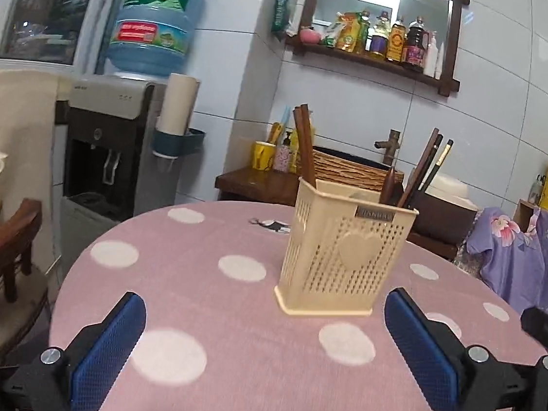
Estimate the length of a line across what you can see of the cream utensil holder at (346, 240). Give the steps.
Real size ≈ 16.6 cm
Opposite edges: (331, 315), (360, 189)
Size in the image = √((360 - 331)² + (315 - 189)²) = 129 px
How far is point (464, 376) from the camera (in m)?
0.056
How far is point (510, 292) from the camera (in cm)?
64.9
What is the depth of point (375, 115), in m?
1.170
